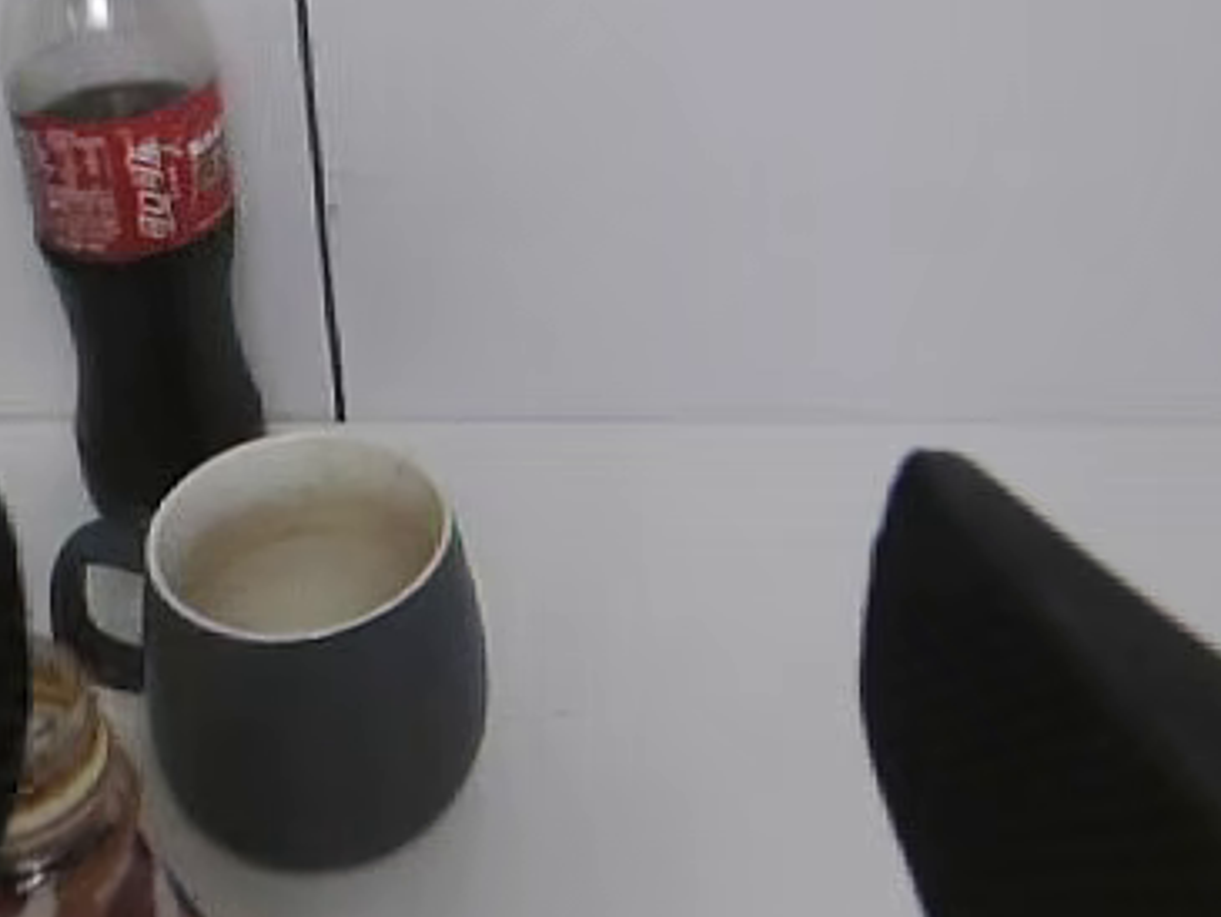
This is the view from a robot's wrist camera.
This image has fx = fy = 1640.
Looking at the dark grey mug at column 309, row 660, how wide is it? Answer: Around 8.8 cm
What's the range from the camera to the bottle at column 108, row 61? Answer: Around 43.7 cm
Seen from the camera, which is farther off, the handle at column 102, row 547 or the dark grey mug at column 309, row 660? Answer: The handle
